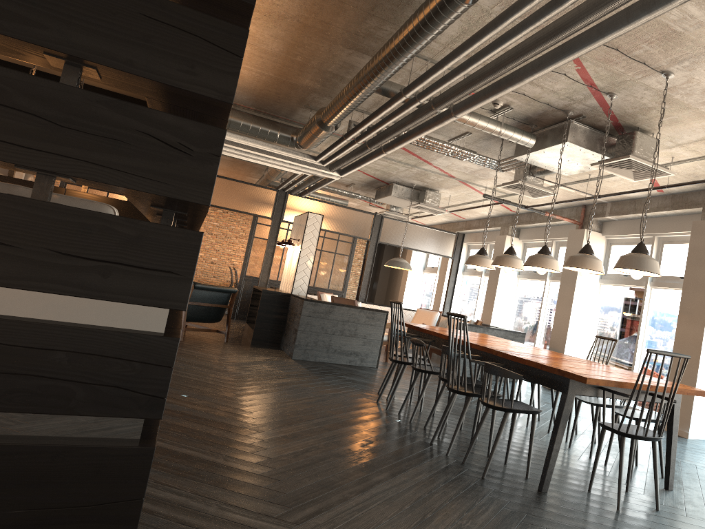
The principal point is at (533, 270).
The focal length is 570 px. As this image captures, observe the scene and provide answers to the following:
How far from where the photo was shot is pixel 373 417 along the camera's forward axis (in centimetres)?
501

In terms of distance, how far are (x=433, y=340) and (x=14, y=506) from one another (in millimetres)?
3861

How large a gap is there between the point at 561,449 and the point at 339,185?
873 centimetres

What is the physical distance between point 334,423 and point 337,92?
3515mm

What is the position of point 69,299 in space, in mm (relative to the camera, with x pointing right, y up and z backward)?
(-1559, -97, -1920)

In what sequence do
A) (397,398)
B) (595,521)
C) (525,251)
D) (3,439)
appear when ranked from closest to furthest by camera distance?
(3,439), (595,521), (397,398), (525,251)

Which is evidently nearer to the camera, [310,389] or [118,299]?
[118,299]

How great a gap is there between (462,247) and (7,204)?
11648mm

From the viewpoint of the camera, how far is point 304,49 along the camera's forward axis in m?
5.12

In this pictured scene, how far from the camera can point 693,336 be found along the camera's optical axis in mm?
7015

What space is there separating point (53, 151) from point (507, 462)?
3.34 metres

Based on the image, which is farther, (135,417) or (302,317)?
(302,317)

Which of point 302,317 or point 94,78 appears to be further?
point 302,317

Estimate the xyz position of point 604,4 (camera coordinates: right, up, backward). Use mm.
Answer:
(349, 1342, -2892)

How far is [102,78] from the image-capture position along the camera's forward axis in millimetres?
2064

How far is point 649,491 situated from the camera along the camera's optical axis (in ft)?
13.7

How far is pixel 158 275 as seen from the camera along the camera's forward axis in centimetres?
201

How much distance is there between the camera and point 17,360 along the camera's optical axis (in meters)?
1.82

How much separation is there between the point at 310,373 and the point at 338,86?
329 centimetres

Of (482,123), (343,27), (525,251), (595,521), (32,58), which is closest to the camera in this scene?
(32,58)

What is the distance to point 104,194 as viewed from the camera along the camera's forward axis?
1080 centimetres

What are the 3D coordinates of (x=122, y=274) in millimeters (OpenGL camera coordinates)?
(-1401, -14, -1951)

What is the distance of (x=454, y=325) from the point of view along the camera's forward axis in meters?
4.41
